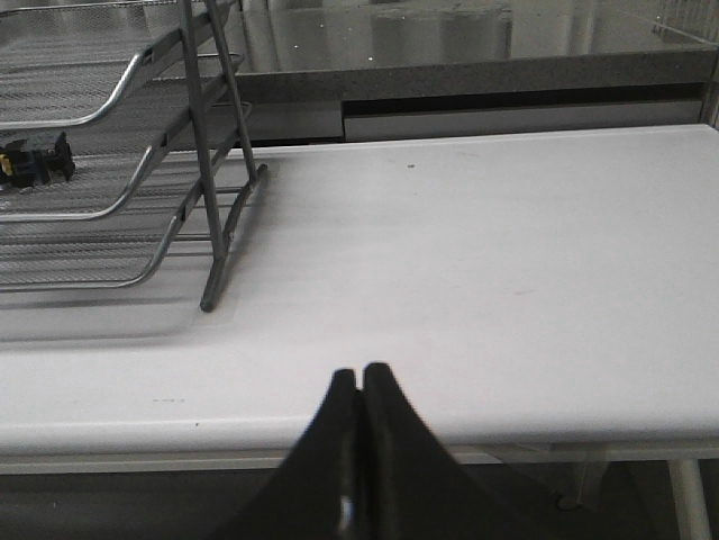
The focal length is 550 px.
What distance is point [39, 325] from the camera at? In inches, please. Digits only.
17.2

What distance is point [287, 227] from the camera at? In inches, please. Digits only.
21.5

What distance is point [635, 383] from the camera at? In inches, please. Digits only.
13.6

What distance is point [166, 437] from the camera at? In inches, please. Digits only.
13.4

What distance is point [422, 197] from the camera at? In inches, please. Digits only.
23.0

